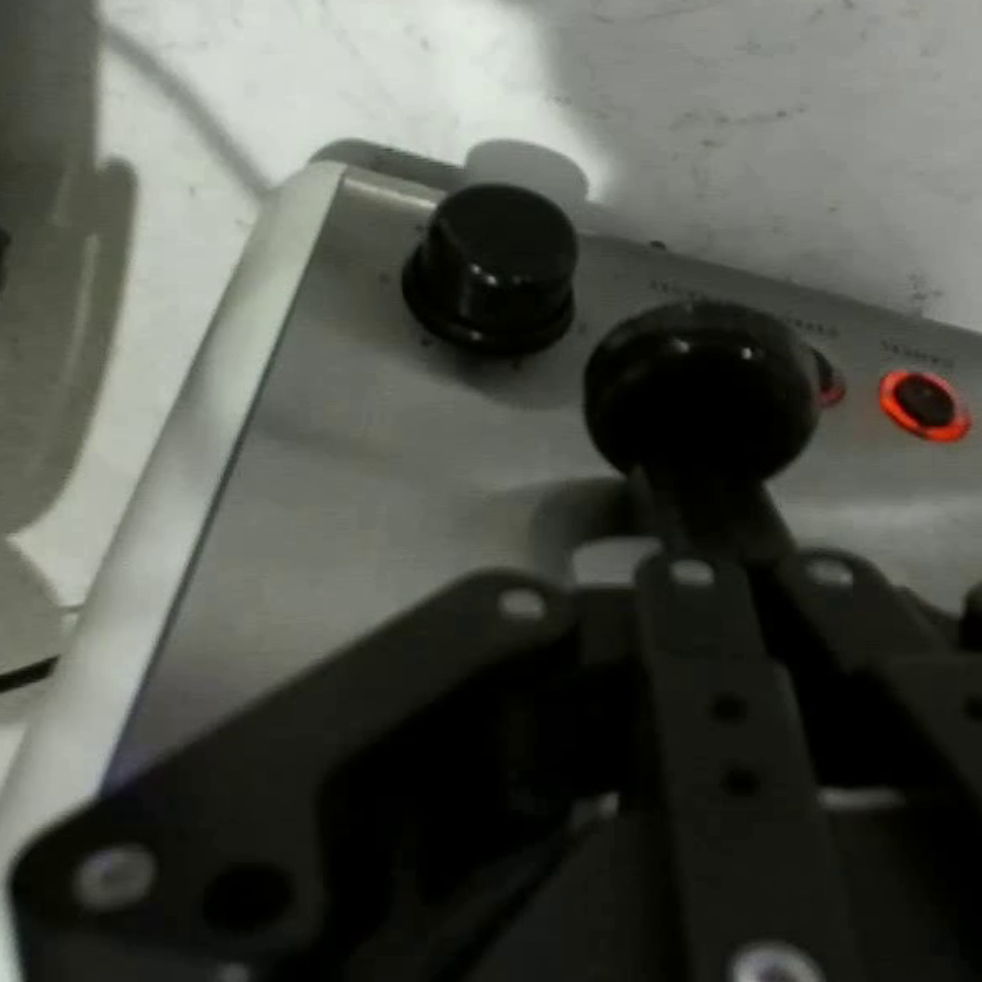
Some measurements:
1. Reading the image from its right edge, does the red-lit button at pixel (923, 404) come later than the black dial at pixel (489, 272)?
no
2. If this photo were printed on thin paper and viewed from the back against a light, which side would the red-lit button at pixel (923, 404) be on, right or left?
left
